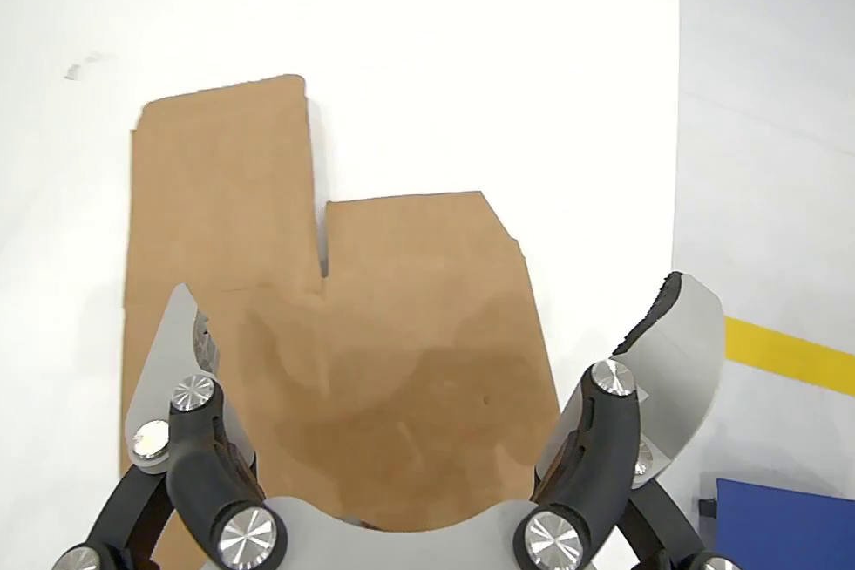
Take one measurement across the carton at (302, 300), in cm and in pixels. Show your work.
Physical size ≈ 16.9 cm
Endpoints: (123, 291), (537, 312)
Apparent size = √((537 - 123)² + (312 - 291)²) = 415 px
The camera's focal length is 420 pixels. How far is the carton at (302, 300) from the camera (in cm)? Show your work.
Distance from the camera = focal length · physical size / apparent size = 420 · 16.9 / 415 = 17.1 cm
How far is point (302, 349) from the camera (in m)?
0.17
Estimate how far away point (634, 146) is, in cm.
20.9
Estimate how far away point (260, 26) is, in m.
0.22
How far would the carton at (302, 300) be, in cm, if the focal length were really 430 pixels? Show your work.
Distance from the camera = focal length · physical size / apparent size = 430 · 16.9 / 415 = 17.5 cm
